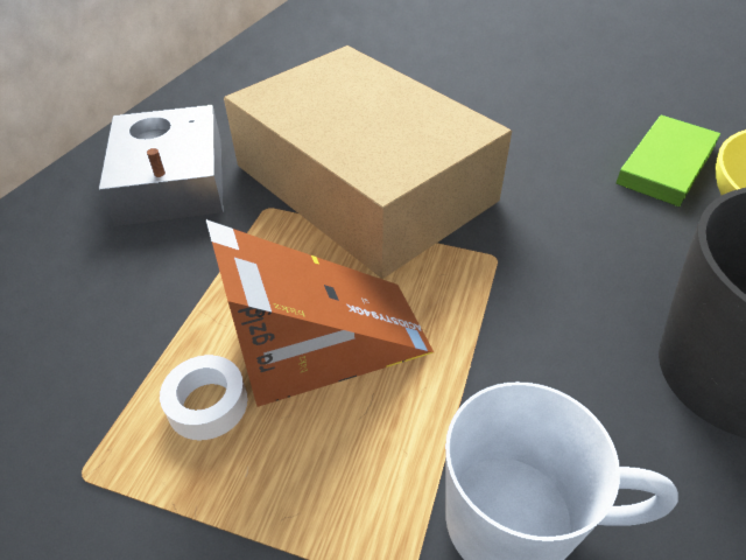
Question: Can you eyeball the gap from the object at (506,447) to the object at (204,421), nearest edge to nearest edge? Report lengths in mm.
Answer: roughly 137 mm

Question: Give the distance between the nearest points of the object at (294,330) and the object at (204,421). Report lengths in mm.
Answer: roughly 4 mm

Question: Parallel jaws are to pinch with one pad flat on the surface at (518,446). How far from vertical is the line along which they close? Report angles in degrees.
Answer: roughly 86 degrees

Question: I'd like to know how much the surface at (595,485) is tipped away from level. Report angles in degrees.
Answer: roughly 86 degrees

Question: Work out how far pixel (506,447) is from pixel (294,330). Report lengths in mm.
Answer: roughly 142 mm

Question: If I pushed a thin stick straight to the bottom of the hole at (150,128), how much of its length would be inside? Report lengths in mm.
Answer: roughly 13 mm

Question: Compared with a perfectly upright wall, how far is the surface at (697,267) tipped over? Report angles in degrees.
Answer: roughly 4 degrees

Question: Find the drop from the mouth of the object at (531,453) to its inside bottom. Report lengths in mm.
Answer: roughly 71 mm

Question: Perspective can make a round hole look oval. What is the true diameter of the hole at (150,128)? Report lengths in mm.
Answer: roughly 37 mm

